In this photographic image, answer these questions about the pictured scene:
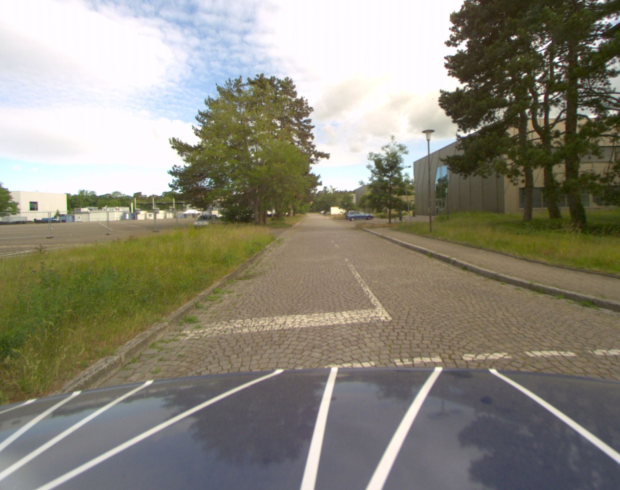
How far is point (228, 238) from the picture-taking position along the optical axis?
12.9 metres

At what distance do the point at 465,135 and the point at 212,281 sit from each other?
62.8 ft

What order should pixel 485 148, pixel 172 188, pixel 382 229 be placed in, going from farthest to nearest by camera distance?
pixel 172 188, pixel 382 229, pixel 485 148

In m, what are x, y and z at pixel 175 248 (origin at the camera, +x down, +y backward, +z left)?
(0.09, -10.94, 4.48)

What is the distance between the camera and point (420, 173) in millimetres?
52423

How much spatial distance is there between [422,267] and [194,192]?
31945 millimetres

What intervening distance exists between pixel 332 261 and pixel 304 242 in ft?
21.9

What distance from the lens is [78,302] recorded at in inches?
181

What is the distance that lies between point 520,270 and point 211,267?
8097 millimetres

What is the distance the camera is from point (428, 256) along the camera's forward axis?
420 inches

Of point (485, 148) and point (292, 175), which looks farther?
point (292, 175)

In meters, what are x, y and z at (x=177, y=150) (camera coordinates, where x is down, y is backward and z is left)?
(-11.45, -37.50, 15.74)

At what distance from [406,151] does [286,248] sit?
16.9 m

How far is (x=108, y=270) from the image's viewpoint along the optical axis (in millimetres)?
7458

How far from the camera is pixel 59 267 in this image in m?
8.20

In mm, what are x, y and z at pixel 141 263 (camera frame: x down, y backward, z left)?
(464, -8978, 4587)

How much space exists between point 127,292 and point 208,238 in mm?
8044

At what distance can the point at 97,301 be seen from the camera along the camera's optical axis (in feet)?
13.3

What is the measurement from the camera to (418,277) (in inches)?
302

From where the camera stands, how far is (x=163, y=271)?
26.5ft

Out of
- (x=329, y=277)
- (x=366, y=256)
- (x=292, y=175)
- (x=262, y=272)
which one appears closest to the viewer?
(x=329, y=277)

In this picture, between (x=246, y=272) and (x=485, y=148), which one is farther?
(x=485, y=148)

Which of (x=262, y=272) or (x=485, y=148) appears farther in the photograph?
(x=485, y=148)
